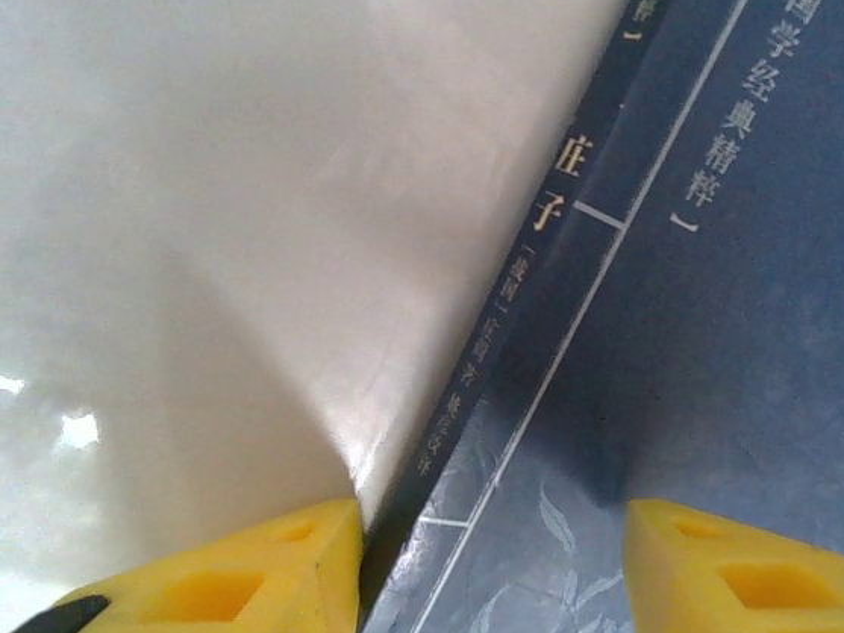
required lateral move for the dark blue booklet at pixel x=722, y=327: Right.
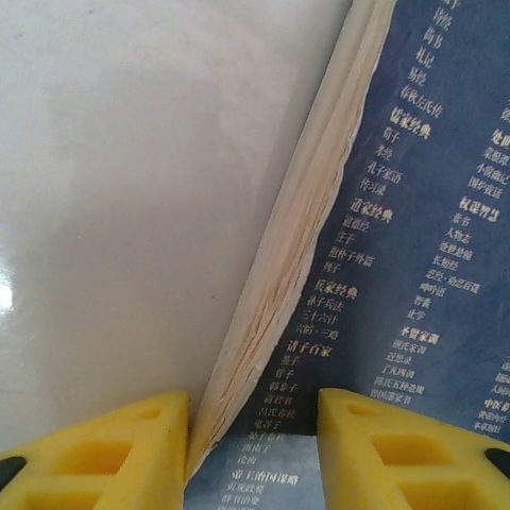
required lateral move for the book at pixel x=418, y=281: Right.
